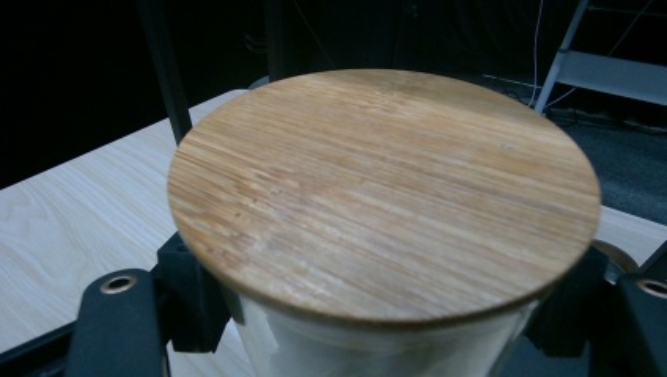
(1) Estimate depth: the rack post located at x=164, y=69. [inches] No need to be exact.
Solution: Roughly 8 inches from the viewpoint.
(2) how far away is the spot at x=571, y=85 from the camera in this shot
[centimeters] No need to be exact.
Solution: Somewhere near 168 centimeters.
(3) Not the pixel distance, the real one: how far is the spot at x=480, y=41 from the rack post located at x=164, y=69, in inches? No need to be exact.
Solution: Close to 83 inches.
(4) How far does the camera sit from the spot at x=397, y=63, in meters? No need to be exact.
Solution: The camera is 1.62 meters from the spot at x=397, y=63.
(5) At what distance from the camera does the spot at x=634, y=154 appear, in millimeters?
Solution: 1606 millimeters, roughly.
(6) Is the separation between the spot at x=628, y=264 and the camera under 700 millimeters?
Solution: yep
